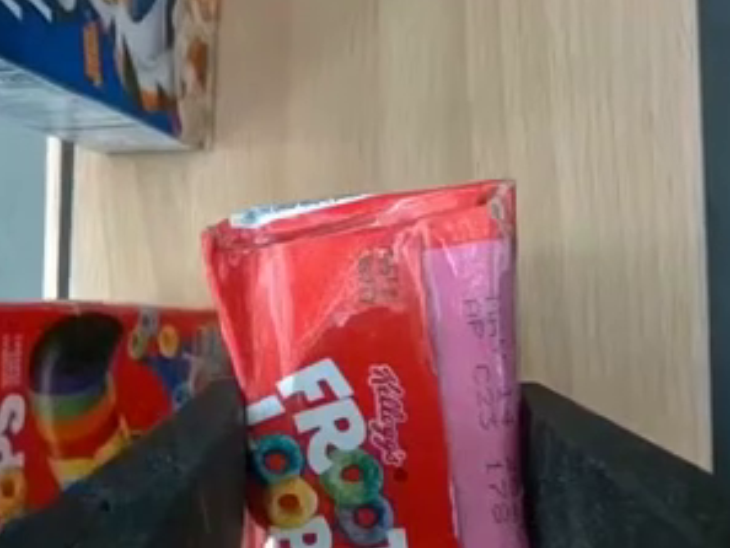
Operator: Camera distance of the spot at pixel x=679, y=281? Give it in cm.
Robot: Roughly 21.2 centimeters.
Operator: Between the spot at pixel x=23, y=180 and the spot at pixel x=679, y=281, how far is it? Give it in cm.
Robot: approx 134.8 centimeters
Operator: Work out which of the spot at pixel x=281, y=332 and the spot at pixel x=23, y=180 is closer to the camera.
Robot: The spot at pixel x=281, y=332 is closer.
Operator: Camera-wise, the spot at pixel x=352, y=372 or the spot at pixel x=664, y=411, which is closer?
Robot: The closer one is the spot at pixel x=352, y=372.
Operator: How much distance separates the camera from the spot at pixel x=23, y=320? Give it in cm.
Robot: I'd estimate 16.1 centimeters.
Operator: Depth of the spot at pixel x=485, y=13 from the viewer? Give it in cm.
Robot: The camera is 23.1 centimeters from the spot at pixel x=485, y=13.
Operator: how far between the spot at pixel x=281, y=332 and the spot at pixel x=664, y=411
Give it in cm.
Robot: About 14.2 centimeters apart.
